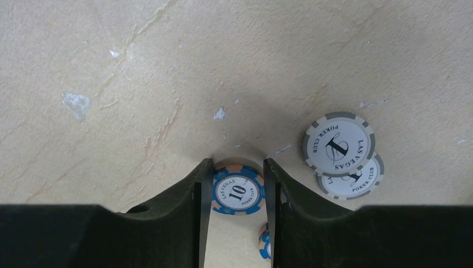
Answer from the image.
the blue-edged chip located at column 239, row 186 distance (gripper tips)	0.016 m
